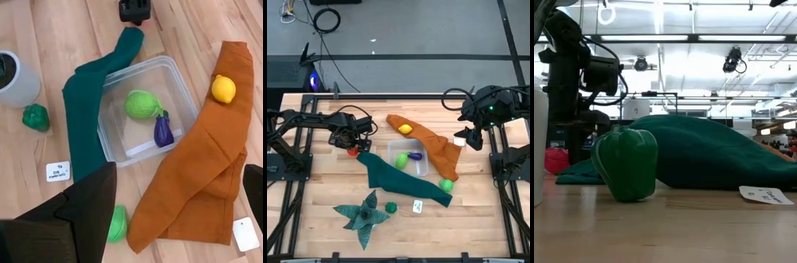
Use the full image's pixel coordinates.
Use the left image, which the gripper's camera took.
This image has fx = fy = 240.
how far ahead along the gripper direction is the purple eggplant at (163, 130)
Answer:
~12.2 inches
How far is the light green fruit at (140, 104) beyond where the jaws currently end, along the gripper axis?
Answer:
~13.0 inches
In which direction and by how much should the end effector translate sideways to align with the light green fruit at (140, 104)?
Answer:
Left by 1.5 inches
